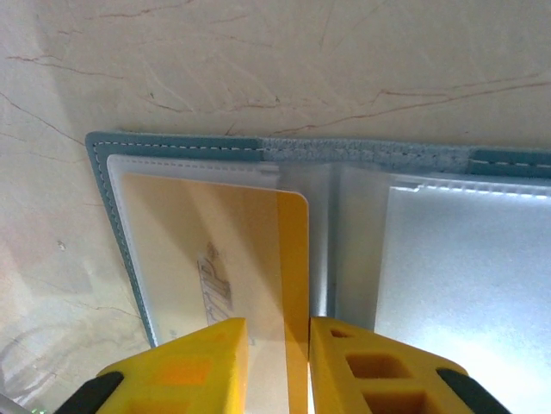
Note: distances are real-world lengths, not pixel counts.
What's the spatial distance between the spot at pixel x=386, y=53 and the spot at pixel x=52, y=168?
118 mm
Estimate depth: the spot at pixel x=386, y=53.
66 mm
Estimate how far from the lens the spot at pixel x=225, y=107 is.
84 mm
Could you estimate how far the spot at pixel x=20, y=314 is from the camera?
187 mm
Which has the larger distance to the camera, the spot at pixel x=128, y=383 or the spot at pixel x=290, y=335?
the spot at pixel x=290, y=335
